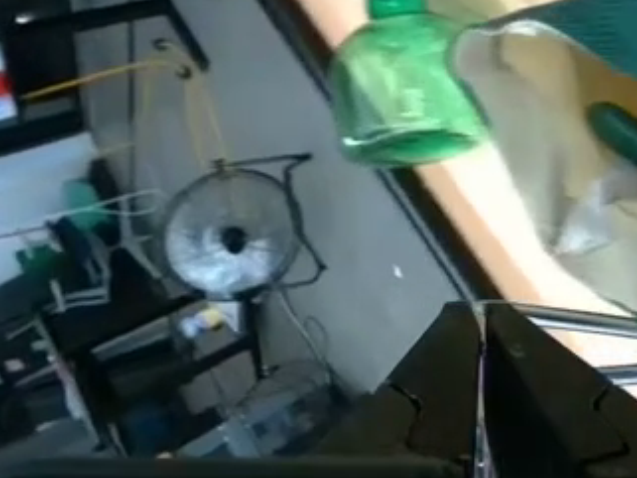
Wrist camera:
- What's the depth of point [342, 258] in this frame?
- 2.550 metres
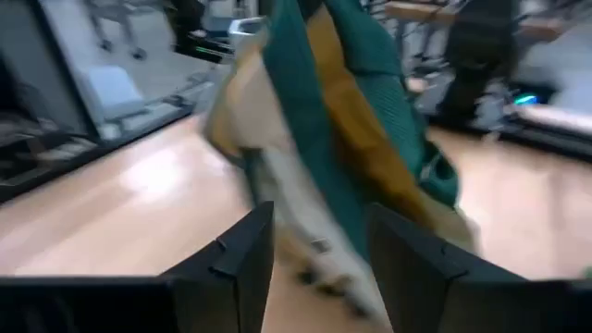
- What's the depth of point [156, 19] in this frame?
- 3.342 metres
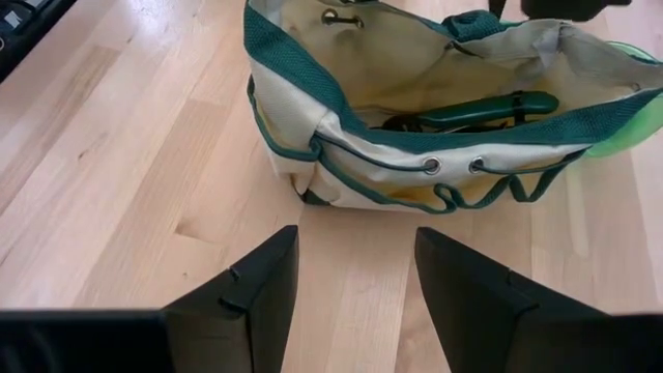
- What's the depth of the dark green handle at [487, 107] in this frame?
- 0.226 metres
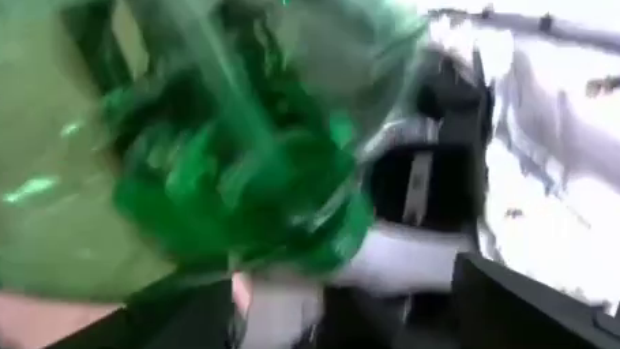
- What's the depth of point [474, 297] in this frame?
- 0.094 metres
